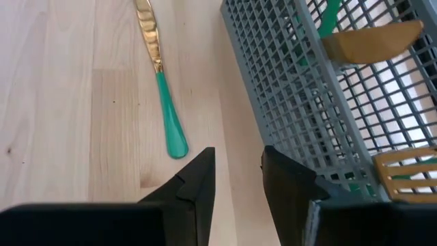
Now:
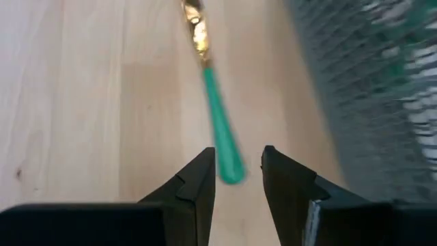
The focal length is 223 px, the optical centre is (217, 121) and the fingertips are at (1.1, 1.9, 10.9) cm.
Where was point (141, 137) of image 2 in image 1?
[107, 124]
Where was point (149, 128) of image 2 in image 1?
[114, 118]
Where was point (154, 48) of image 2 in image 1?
[119, 57]
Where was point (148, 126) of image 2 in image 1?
[113, 116]
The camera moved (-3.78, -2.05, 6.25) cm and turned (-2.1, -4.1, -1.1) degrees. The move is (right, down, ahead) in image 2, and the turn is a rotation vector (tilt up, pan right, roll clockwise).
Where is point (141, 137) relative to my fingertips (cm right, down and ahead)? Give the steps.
Match in image 1: (107, 124)
Lens distortion: small
With the camera's turn undone = (107, 124) rotated by (2.1, 4.1, 1.1) degrees = (126, 114)
Shift in y = 114 - 137 = -23 px
Pixels from centre = 114 - 121 = -7 px
Depth = (focal length * move down - pixels from centre * move ahead) / shift = (223 * (-2.05) - (-7) * 6.25) / (-23) = (-457.15 - (-43.75)) / (-23) = -413.4 / (-23) = 18.0 cm
Right of the camera = (x - centre x) * depth / focal length = (141 - 217) * 18.0 / 223 = -6.1 cm
Down from the camera = (y - centre y) * depth / focal length = (137 - 121) * 18.0 / 223 = 1.3 cm
Offset = (right, down, depth) - fingertips = (-6.1, 1.3, 18.0) - (1.1, 1.9, 10.9) = (-7.2, -0.6, 7.1) cm
Would the fingertips close on that exact spot? no
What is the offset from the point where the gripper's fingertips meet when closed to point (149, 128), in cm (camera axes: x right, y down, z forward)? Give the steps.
Match in image 1: (114, 118)
Lens distortion: small
With the camera's turn undone = (114, 118) rotated by (2.1, 4.1, 1.1) degrees = (133, 108)
Shift in y = 108 - 128 = -20 px
Pixels from centre = 108 - 121 = -13 px
Depth = (focal length * move down - pixels from centre * move ahead) / shift = (223 * (-2.05) - (-13) * 6.25) / (-20) = (-457.15 - (-81.25)) / (-20) = -375.9 / (-20) = 18.8 cm
Right of the camera = (x - centre x) * depth / focal length = (149 - 217) * 18.8 / 223 = -5.7 cm
Down from the camera = (y - centre y) * depth / focal length = (128 - 121) * 18.8 / 223 = 0.6 cm
Offset = (right, down, depth) - fingertips = (-5.7, 0.6, 18.8) - (1.1, 1.9, 10.9) = (-6.8, -1.3, 7.9) cm
Would the fingertips close on that exact spot? no
